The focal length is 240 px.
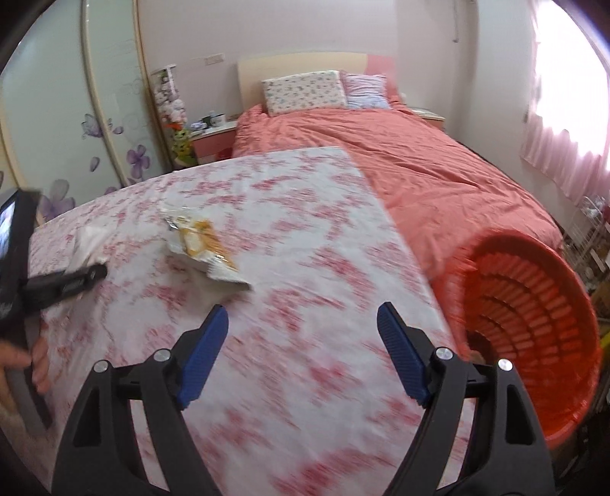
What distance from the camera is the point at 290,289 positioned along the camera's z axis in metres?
0.189

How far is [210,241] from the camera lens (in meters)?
0.213

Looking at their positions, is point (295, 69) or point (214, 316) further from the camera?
point (295, 69)

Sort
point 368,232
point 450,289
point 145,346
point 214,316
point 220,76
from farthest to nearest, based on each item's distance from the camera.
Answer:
point 220,76
point 368,232
point 450,289
point 145,346
point 214,316

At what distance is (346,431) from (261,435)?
0.170ft

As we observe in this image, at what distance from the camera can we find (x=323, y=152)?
39.0 centimetres

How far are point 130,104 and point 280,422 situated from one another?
2.229m

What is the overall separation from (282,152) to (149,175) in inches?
74.12

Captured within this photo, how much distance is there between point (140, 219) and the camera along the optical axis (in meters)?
0.288

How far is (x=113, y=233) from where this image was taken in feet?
0.893

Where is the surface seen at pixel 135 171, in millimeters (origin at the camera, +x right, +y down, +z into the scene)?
(-1327, -617, 1423)

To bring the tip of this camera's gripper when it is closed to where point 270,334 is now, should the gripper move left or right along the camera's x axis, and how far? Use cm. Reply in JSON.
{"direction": "left", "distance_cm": 2.5}

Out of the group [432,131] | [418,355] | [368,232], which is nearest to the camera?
[418,355]

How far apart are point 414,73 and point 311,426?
2862mm

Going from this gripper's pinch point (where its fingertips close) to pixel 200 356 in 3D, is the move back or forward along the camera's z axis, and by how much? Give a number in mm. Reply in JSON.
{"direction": "back", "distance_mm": 51}

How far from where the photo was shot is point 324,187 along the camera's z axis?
299mm

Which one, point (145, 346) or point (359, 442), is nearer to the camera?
point (359, 442)

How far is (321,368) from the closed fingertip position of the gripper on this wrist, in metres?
0.045

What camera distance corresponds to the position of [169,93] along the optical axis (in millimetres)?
1458

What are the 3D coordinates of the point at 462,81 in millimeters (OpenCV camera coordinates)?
(1942, -2043, 1796)

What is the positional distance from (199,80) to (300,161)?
209.3 cm

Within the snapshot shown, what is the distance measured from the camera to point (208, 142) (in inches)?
66.94

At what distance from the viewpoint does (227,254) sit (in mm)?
213

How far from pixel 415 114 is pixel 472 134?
122.7 cm

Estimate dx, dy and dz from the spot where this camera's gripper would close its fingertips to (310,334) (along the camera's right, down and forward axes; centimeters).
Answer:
(0.4, 2.4, 3.0)

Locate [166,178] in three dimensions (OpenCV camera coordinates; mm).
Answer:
(-262, -135, 379)
